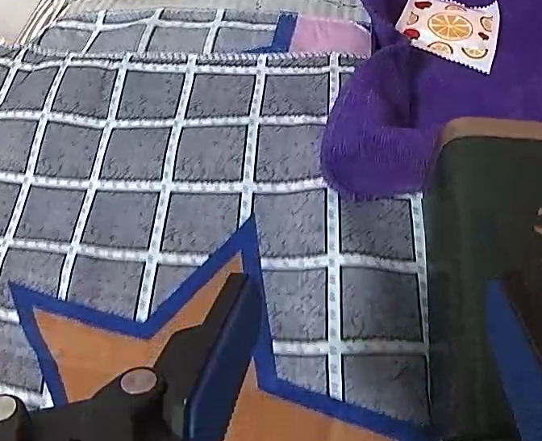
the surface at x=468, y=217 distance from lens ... 6 in.
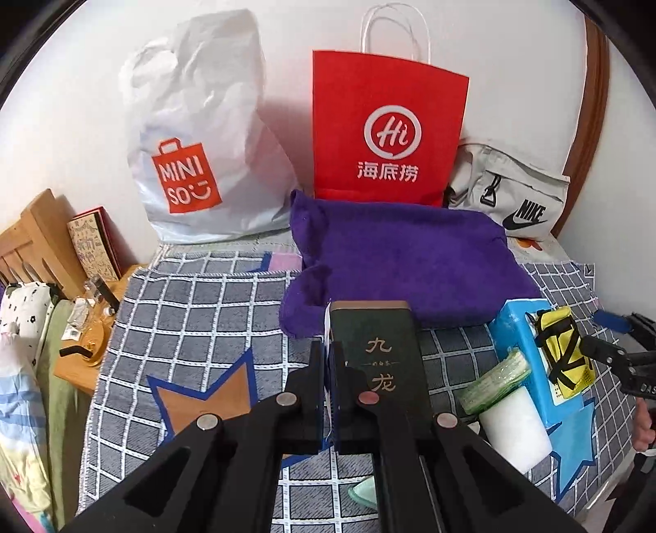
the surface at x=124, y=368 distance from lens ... 8 in.
